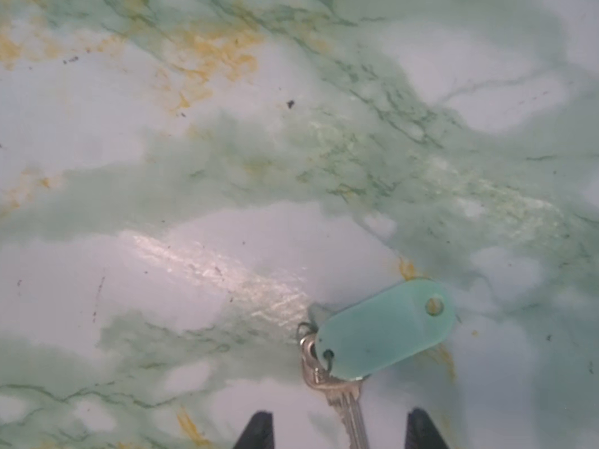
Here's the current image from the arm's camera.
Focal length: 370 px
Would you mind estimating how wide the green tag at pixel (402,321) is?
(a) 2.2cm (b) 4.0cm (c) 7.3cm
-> (a) 2.2cm
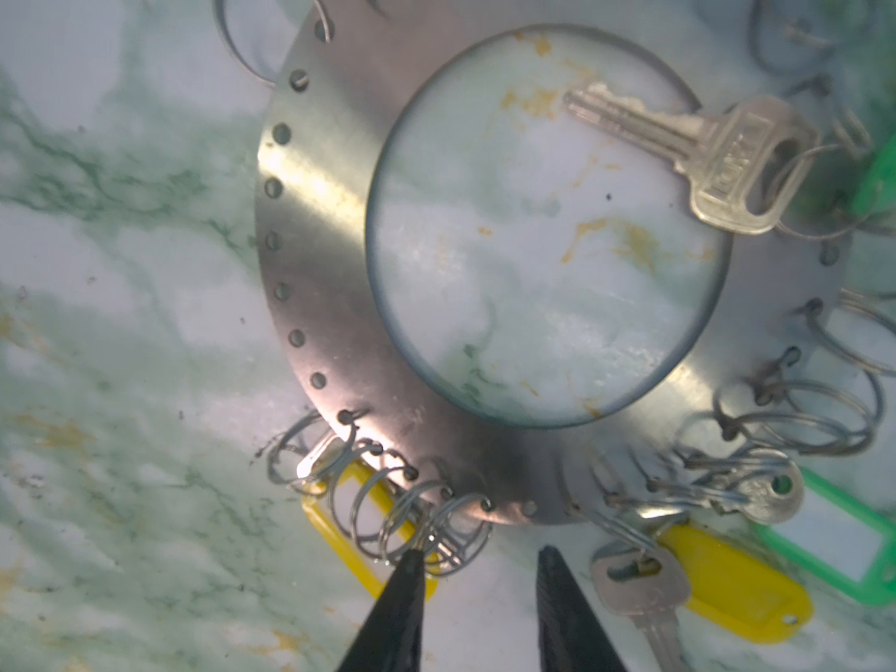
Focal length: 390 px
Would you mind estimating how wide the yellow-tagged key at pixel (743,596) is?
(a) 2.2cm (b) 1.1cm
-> (a) 2.2cm
